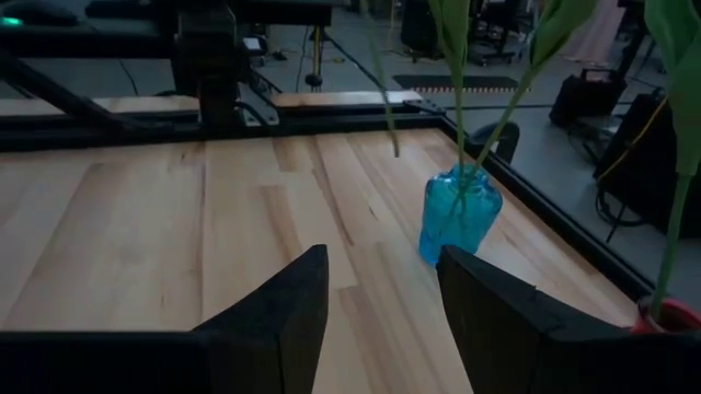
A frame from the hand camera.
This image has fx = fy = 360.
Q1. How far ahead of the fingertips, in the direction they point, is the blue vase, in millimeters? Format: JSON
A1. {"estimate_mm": 197}

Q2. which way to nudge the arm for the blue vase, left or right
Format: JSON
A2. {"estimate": "right"}

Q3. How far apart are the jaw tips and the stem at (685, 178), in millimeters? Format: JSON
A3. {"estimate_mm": 160}

